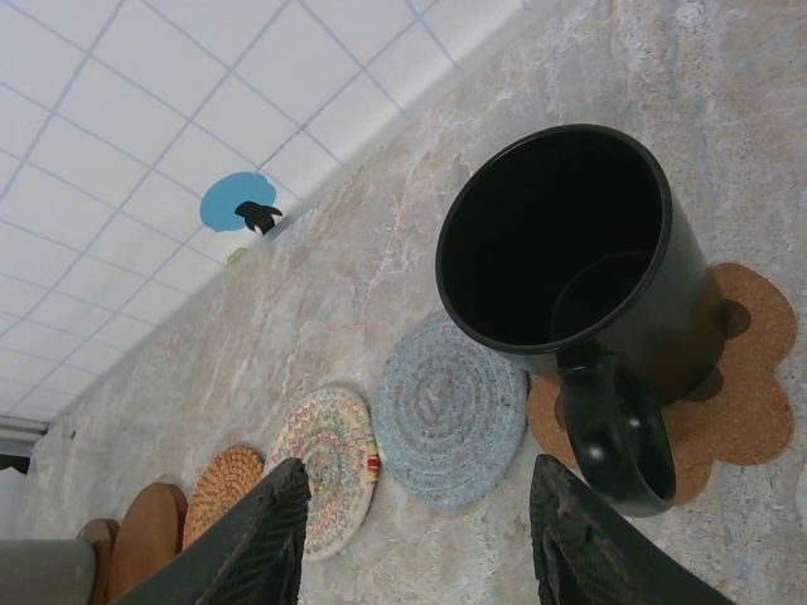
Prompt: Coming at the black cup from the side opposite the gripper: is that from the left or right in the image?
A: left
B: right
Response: B

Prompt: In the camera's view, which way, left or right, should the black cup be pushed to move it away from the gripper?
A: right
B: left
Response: A

